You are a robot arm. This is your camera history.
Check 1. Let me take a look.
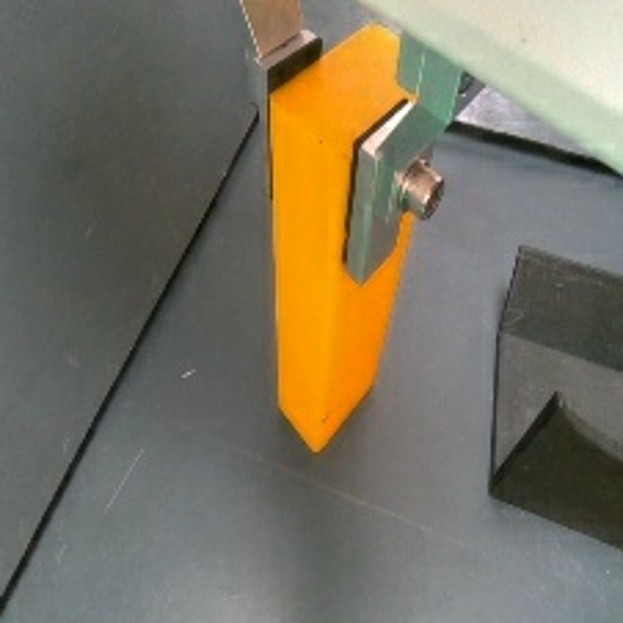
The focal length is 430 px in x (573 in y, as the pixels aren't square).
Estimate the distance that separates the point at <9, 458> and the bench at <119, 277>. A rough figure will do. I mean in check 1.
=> 4 in
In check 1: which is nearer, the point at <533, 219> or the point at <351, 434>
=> the point at <351, 434>
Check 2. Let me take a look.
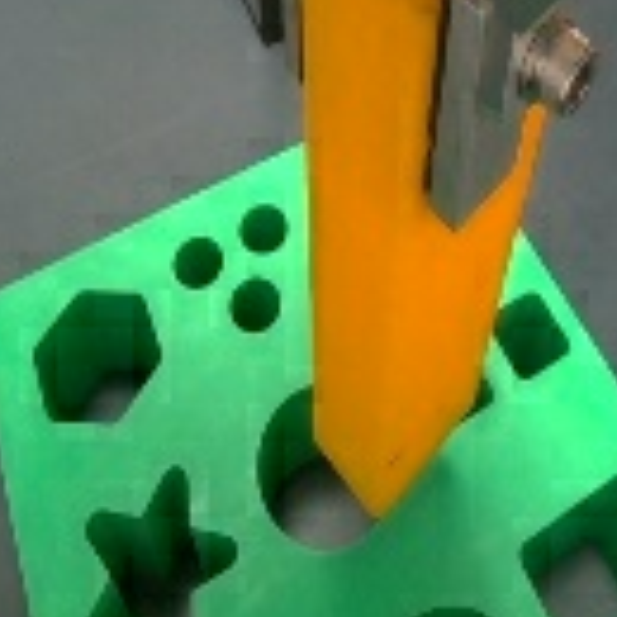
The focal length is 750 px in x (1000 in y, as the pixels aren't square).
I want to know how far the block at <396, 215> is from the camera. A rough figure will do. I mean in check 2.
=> 6 in
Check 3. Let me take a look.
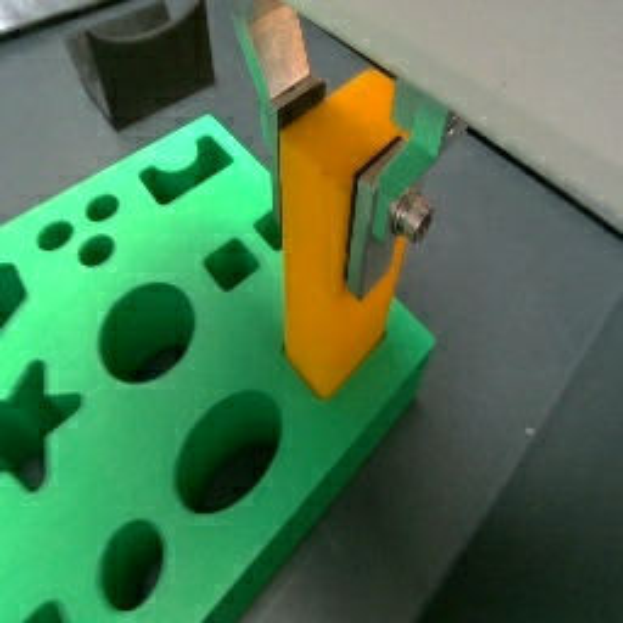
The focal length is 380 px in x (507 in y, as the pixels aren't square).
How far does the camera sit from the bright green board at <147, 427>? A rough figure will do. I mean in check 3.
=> 7 in
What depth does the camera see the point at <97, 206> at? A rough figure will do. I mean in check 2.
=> 16 in
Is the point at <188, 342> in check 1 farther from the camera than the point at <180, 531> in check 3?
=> yes
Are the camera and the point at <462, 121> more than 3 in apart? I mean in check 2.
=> yes
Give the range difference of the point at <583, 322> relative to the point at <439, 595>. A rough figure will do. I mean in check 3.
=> 3 in
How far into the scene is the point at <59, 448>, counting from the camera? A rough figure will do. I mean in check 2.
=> 12 in
